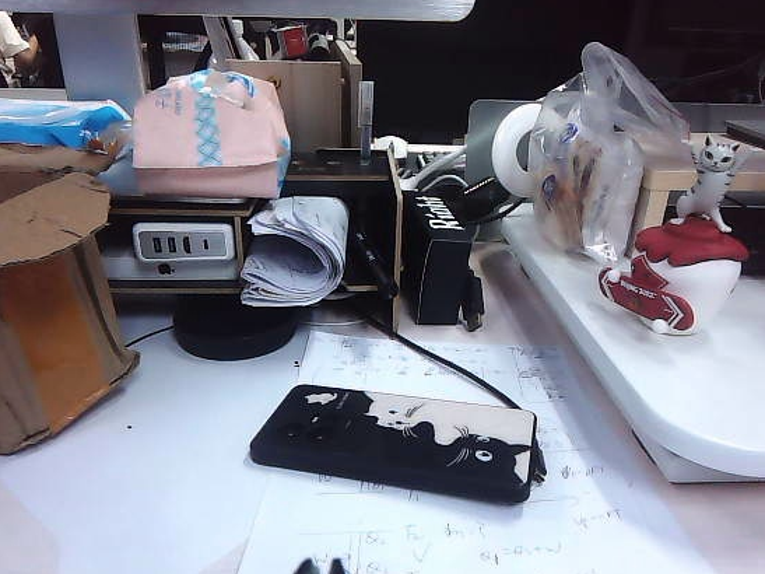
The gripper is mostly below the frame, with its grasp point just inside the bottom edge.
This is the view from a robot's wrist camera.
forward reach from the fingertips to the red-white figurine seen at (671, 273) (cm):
29
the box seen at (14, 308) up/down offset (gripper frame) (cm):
down: 10
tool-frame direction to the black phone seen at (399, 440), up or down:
down
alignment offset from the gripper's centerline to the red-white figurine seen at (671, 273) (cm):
right: 18, then down: 10
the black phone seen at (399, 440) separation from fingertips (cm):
29
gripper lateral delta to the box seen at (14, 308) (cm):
left: 20
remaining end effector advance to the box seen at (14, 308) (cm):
24
